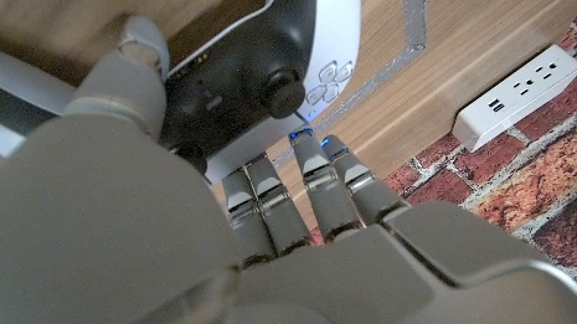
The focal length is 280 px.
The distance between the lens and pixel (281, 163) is 28.6 cm.
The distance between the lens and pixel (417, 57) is 26.4 cm.
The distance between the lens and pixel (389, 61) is 24.8 cm.
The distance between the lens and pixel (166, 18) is 13.6 cm.
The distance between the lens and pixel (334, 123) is 28.0 cm.
